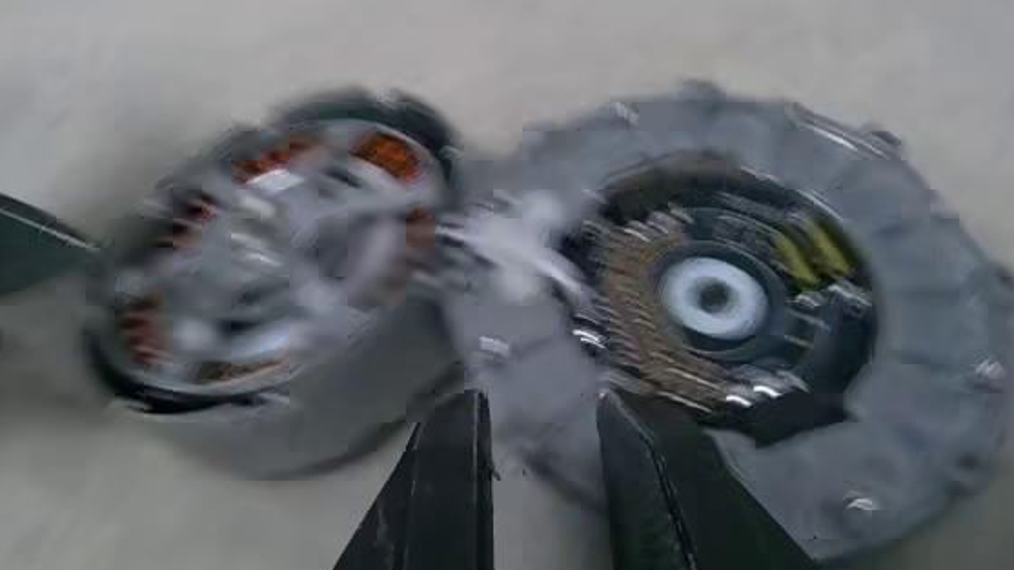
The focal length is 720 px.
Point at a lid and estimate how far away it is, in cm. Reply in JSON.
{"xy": [740, 306], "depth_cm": 11.7}
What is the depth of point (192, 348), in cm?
13.6
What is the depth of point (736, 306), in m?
0.117
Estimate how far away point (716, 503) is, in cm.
6.9
